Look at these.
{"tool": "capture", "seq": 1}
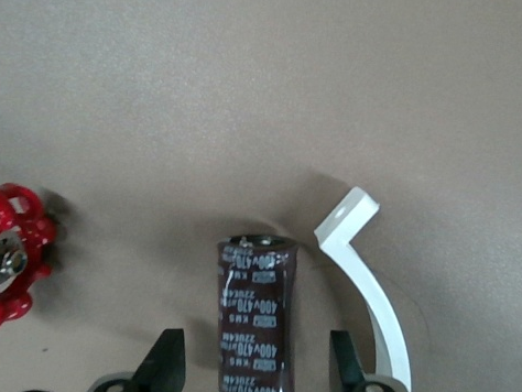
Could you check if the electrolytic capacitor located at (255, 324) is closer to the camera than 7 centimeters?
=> Nope
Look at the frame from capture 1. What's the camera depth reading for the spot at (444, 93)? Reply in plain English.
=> 17.0 centimeters or so.
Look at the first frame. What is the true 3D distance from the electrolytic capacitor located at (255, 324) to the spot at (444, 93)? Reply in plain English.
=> Straight line: 11.8 centimeters.
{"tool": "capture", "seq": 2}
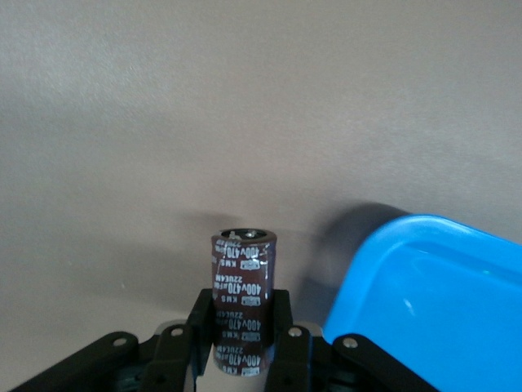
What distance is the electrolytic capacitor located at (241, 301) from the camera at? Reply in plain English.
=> Roughly 13.1 centimeters.
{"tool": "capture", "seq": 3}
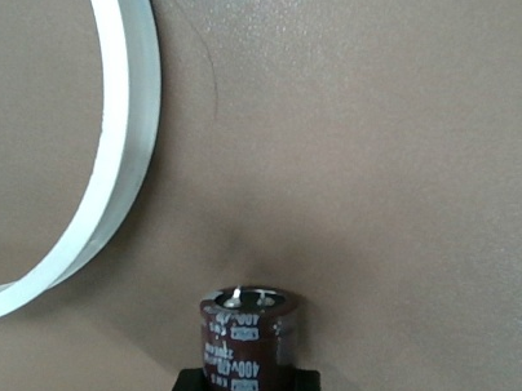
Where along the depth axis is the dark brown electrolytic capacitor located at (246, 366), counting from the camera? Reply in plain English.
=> 13.6 centimeters, roughly.
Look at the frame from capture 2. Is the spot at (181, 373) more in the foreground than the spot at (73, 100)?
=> Yep
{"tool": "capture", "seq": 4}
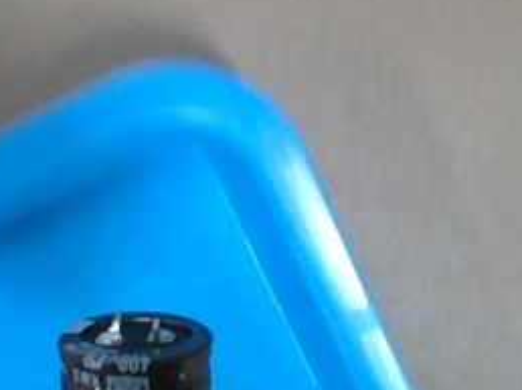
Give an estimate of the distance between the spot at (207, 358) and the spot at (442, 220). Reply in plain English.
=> Roughly 12.2 centimeters in a straight line.
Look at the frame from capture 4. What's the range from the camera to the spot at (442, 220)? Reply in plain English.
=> The spot at (442, 220) sits about 24.7 centimeters away.
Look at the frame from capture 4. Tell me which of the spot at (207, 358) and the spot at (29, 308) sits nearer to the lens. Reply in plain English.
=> Going with the spot at (207, 358).
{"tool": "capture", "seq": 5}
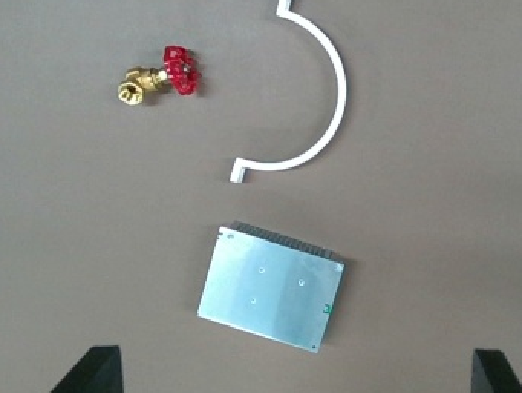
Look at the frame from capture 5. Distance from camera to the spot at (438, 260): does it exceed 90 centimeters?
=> Nope
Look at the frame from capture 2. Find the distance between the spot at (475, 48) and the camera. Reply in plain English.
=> Its depth is about 17.3 centimeters.
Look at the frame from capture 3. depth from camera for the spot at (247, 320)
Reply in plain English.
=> Roughly 13.6 centimeters.
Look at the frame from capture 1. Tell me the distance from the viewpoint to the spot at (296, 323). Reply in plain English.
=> 17.8 centimeters or so.
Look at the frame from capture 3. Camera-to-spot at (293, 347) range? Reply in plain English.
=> Its depth is about 14.5 centimeters.
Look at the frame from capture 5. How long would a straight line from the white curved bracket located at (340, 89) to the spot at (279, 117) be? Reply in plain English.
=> Roughly 7.4 centimeters in a straight line.
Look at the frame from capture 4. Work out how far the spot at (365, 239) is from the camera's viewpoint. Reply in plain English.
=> I'd say 24.5 centimeters.
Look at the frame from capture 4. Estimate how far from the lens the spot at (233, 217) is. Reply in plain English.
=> Close to 23.4 centimeters.
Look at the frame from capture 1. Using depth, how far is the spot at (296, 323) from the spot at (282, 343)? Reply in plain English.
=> They're about 2.6 centimeters apart.
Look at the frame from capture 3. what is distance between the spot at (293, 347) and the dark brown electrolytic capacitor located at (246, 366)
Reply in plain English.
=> Around 1.7 centimeters, point to point.
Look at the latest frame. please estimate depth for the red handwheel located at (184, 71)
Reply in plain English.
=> Around 58.8 centimeters.
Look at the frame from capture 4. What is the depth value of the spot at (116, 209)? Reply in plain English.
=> The depth is 22.9 centimeters.
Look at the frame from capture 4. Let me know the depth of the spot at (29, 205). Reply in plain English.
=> 22.4 centimeters or so.
